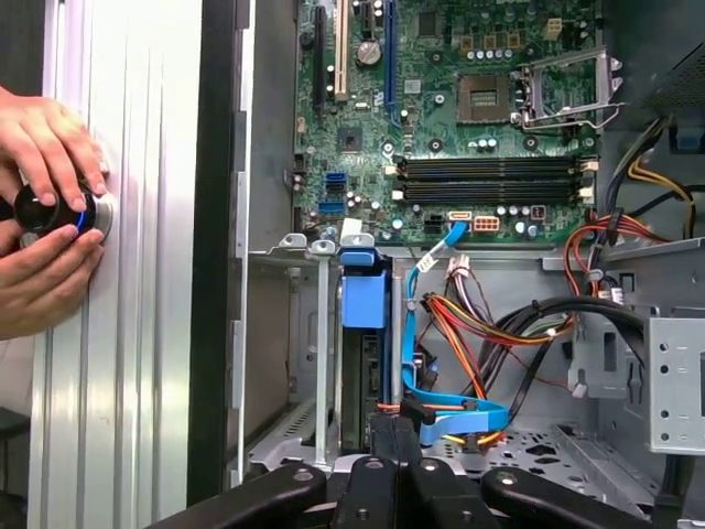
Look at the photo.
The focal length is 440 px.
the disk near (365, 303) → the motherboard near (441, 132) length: 203 mm
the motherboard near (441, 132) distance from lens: 363 mm
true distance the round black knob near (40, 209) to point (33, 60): 185 mm
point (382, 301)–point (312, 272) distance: 173 mm
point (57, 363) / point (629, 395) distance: 498 mm
